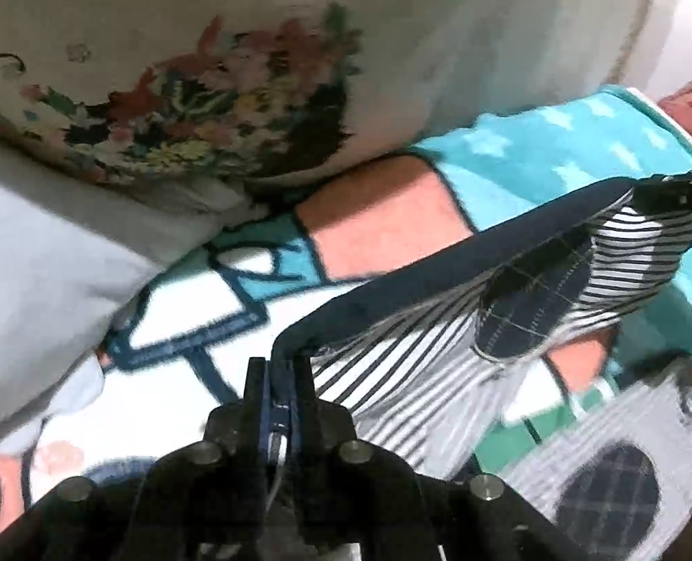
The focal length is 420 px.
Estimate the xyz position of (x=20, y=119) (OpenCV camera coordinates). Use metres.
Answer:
(-0.141, -0.071, 0.134)

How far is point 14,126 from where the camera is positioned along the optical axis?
0.136 meters

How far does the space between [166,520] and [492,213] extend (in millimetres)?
337

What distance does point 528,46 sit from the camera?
402mm

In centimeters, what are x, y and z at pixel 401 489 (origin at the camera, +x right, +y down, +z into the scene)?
(1.2, 3.9, 7.2)

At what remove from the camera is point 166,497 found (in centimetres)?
6.5

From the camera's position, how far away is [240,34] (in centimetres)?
14.3

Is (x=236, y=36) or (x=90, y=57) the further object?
(x=236, y=36)

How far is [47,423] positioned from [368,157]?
1.022ft

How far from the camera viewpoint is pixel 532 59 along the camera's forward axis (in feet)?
1.398

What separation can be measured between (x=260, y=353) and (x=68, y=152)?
160 millimetres

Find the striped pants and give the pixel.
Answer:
[426,388]

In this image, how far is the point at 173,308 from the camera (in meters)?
0.259

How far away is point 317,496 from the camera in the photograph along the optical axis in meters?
0.074

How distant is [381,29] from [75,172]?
0.175m

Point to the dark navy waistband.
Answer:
[453,258]

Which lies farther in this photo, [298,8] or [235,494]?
[298,8]

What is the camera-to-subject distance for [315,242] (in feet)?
0.986

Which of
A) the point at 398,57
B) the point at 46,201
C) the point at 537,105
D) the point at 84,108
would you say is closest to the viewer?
the point at 84,108
